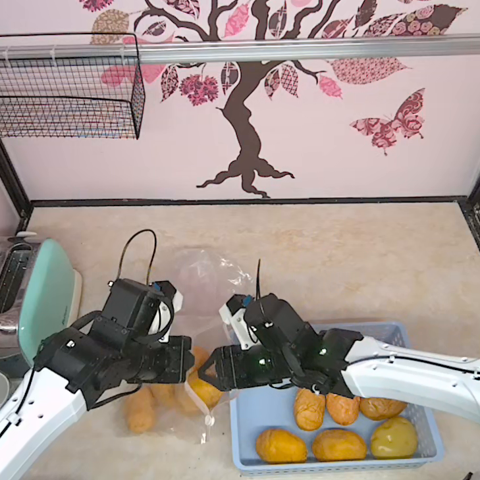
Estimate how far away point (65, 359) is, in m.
0.519
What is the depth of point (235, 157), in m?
1.190
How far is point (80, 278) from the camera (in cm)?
106.0
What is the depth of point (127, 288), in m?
0.583
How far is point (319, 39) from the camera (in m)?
0.952
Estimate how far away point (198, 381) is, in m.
0.788
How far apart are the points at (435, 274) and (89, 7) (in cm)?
92.0
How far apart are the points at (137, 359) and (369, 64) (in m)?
0.777
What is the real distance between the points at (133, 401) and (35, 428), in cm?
40.7
